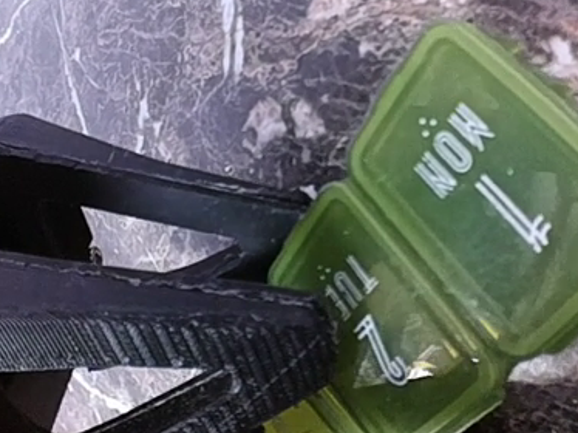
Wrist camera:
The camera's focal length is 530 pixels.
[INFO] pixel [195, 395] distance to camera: 3.2 in
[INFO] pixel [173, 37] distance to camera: 6.2 in
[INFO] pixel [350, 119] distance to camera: 4.2 in
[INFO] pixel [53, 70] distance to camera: 10.0 in
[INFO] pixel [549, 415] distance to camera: 3.2 in
